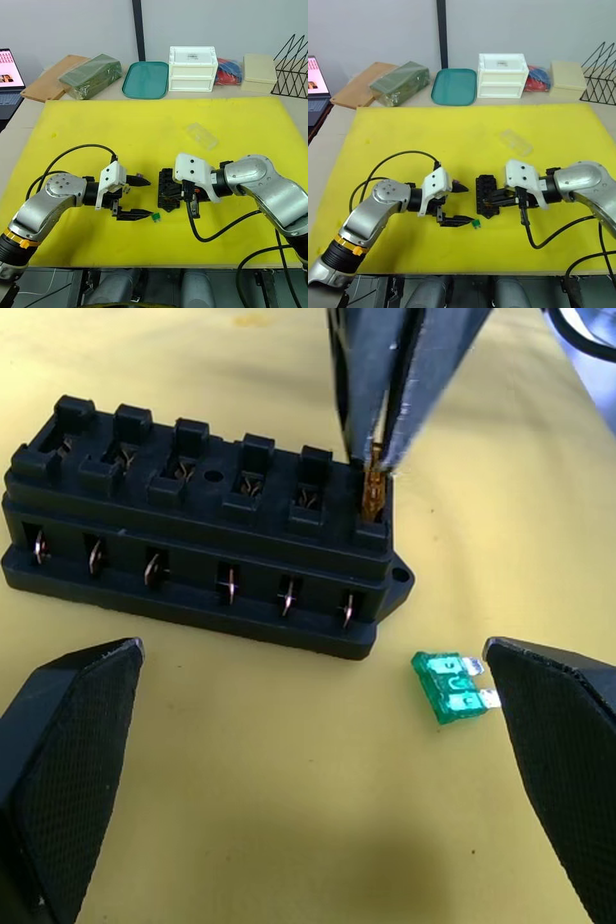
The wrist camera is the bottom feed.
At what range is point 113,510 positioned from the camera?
0.361 feet

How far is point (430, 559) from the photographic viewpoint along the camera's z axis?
154mm

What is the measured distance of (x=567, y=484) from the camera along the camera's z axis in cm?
19.3

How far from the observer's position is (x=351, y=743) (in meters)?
0.112

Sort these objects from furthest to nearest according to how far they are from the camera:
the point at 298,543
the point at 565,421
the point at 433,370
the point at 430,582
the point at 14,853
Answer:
the point at 565,421, the point at 430,582, the point at 298,543, the point at 433,370, the point at 14,853

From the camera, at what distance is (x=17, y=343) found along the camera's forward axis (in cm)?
19.2

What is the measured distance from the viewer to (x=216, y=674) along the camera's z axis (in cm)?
11.7

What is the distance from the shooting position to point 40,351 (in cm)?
19.1

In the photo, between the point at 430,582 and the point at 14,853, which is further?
the point at 430,582

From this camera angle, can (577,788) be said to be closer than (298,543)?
Yes

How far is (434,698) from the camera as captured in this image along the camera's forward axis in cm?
11.9

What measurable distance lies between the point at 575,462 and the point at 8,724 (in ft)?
0.708

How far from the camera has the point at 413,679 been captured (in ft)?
0.413

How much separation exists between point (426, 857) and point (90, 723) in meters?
0.069

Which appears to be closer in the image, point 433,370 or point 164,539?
point 433,370

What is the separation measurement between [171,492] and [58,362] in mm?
126

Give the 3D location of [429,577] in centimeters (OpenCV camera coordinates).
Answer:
(3.5, -1.2, 14.9)

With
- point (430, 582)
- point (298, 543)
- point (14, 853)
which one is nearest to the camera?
point (14, 853)

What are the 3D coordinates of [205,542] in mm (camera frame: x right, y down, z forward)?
(-24, -17, 114)

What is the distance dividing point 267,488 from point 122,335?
0.144m

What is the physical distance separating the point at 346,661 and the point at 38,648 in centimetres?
7.4

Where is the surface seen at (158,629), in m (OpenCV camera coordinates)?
(-0.037, 0.003, 0.122)

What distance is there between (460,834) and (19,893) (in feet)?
0.263
